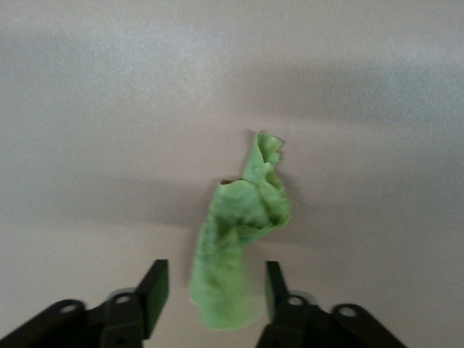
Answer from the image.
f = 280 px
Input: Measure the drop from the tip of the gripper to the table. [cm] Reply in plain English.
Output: I'd estimate 6.0 cm.
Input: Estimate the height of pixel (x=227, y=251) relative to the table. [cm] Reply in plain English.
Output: It's 2.2 cm up.
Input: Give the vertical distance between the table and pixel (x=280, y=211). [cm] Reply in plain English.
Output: It's 1.7 cm up.
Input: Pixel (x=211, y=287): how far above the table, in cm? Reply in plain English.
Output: It's 2.6 cm up.
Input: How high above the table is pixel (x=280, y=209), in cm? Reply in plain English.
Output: Its height is 1.7 cm.
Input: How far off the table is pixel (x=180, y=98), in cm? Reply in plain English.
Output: It's 0.0 cm up.
